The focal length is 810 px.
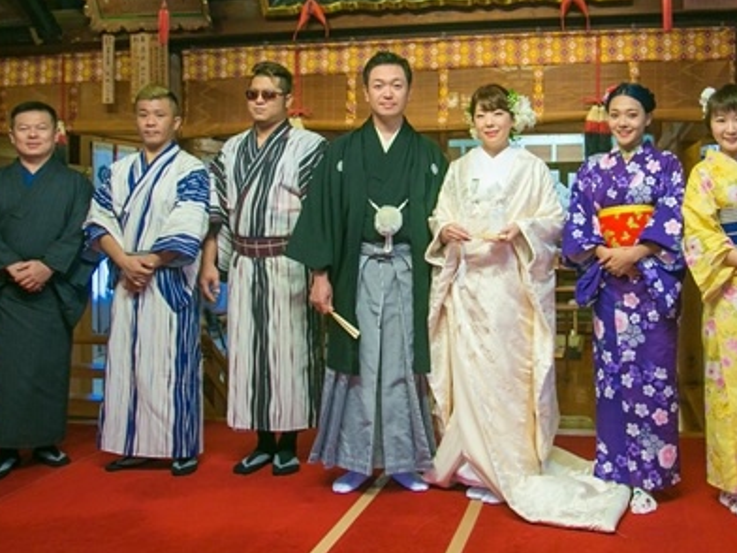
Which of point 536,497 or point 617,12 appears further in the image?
point 617,12

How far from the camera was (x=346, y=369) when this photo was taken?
436 cm

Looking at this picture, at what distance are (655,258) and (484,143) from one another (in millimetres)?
1056

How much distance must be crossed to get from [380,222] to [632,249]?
1299 mm

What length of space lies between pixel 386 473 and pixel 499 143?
6.09 feet

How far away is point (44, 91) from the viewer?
6535mm

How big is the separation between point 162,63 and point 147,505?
319cm

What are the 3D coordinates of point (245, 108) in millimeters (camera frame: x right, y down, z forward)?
(-884, -1254, 6049)

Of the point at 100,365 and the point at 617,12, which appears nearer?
the point at 617,12

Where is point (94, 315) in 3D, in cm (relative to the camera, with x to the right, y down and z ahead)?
(-268, 34, 871)

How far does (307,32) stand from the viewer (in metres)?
5.84

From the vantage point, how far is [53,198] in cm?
503

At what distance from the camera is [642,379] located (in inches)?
152

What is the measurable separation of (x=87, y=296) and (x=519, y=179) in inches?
109

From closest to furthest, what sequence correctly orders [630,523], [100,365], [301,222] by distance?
[630,523] → [301,222] → [100,365]

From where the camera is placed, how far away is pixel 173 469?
4943 mm

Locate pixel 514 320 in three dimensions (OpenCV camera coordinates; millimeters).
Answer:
(737, 214, 4031)

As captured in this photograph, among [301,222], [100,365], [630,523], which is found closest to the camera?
[630,523]

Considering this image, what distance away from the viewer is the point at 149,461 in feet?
16.9

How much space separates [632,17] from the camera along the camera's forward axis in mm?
5152

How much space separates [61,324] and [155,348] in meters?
0.62

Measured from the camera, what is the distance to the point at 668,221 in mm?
3805
